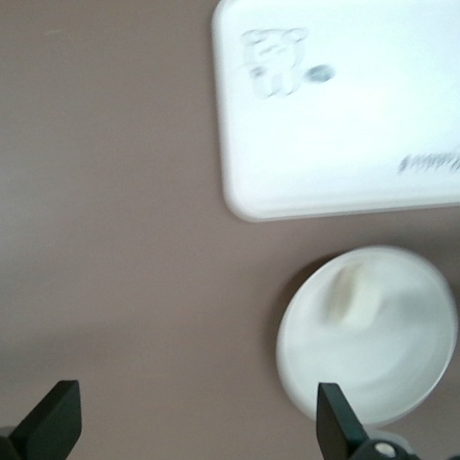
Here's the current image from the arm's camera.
The arm's lateral step to align the jaws with the plate located at (387, 359) is 7.7 inches right.
